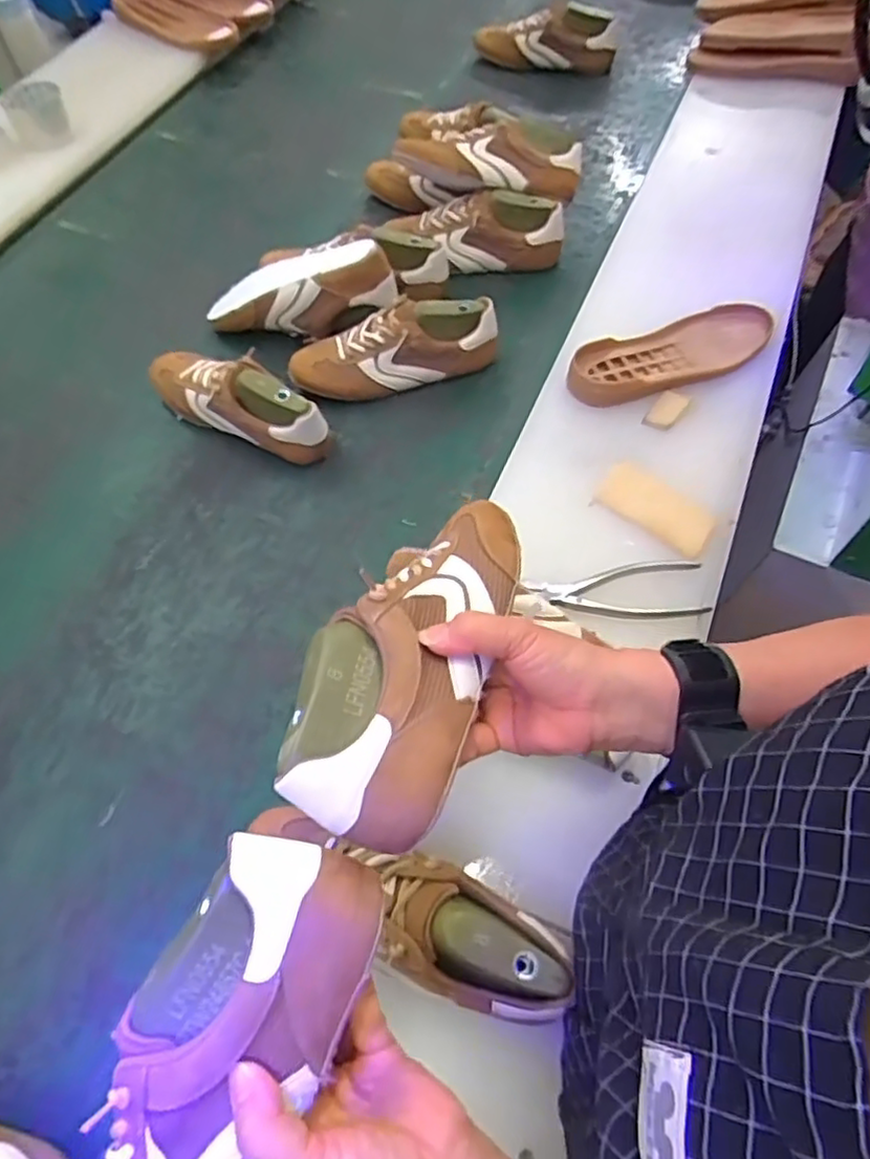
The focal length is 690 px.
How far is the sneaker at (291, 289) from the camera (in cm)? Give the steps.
Opposite edges: (213, 327), (392, 269)
Real span across the line of sight: about 24.6 cm
Span in pixels = sqrt((392 - 213)^2 + (327 - 269)^2) = 188 px
Depth = focal length * real span / span in pixels = 690 * 24.6 / 188 = 90.3 cm
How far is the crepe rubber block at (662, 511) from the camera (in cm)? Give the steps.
Opposite edges: (605, 477), (708, 541)
Real span across the line of sight: about 12.6 cm
Span in pixels = sqrt((708 - 605)^2 + (541 - 477)^2) = 121 px
Depth = focal length * real span / span in pixels = 690 * 12.6 / 121 = 71.9 cm
